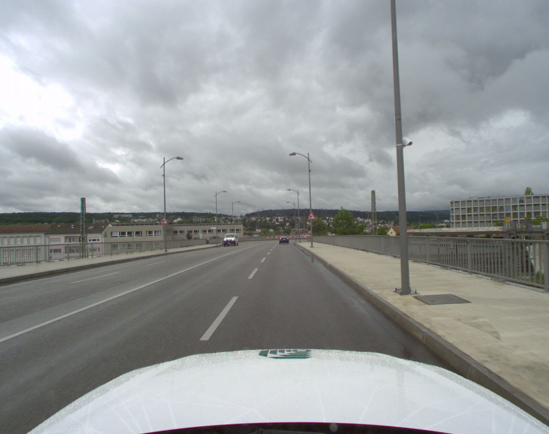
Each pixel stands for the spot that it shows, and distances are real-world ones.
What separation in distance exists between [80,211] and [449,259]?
162 feet

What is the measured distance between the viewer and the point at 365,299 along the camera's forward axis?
22.9 ft

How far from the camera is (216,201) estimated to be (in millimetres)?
52204

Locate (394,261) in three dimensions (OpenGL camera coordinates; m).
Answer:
(4.83, -1.74, -12.60)

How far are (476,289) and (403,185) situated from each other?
2.59m

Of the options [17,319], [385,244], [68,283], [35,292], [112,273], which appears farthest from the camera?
[385,244]

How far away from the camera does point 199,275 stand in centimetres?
1123

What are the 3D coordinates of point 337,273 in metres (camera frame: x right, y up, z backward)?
(2.23, -1.94, -11.06)

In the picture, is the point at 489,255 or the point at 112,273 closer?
the point at 489,255

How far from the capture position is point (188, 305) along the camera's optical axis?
6538 mm

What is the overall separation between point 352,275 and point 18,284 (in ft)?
35.8

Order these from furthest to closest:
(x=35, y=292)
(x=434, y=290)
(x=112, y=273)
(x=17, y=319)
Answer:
(x=112, y=273), (x=35, y=292), (x=434, y=290), (x=17, y=319)

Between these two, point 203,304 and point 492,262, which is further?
point 492,262

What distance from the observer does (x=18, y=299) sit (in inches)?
307

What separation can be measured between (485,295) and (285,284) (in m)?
4.71

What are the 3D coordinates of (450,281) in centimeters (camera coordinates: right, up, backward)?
(420, -152, -743)

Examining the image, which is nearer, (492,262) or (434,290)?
(434,290)

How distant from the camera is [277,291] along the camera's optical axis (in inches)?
320

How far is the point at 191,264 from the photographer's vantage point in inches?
608

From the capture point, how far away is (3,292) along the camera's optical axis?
9052mm

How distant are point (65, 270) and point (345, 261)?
12.9 meters

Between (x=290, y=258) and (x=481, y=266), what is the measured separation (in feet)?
37.3

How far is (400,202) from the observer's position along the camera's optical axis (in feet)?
21.8
